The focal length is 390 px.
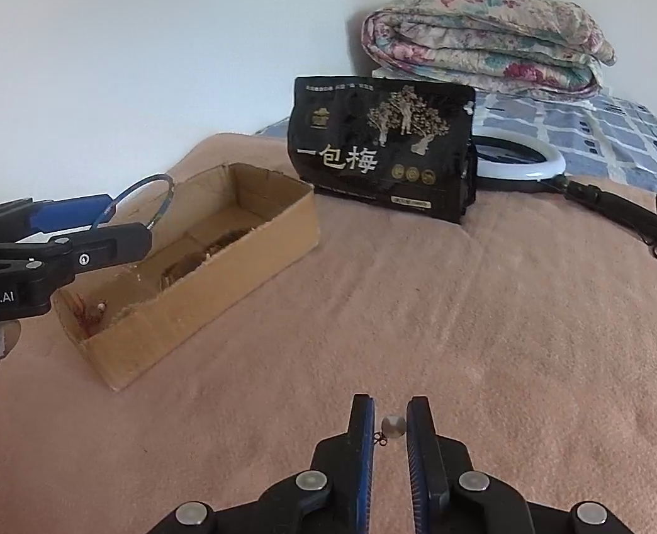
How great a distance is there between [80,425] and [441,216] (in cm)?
41.6

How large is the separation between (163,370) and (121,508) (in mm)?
122

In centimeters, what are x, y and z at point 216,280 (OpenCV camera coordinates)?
(-9.3, 1.0, 31.5)

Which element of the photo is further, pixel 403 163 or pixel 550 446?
pixel 403 163

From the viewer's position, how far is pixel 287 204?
419mm

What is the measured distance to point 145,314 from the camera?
0.888ft

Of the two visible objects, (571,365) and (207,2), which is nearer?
(571,365)

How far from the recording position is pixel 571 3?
0.744 metres

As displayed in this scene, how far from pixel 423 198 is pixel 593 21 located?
3.024 feet

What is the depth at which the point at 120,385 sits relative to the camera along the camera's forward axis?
0.924ft

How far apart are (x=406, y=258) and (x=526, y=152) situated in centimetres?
38.0

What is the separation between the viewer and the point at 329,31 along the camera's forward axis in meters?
0.979

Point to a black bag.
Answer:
(384,150)

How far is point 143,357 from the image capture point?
11.31 inches

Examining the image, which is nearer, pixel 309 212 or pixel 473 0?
pixel 309 212

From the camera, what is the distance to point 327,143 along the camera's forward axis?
461 millimetres

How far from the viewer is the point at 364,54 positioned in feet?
3.878

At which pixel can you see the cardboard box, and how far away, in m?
(204,270), 0.298 m

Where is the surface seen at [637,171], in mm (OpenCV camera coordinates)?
(552, -194, 528)
